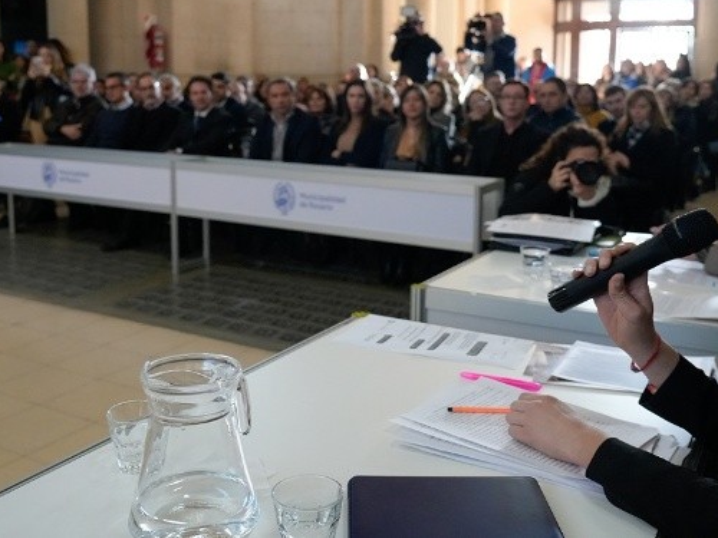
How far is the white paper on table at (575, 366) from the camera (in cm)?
197.7
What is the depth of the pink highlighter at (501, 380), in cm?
179.2
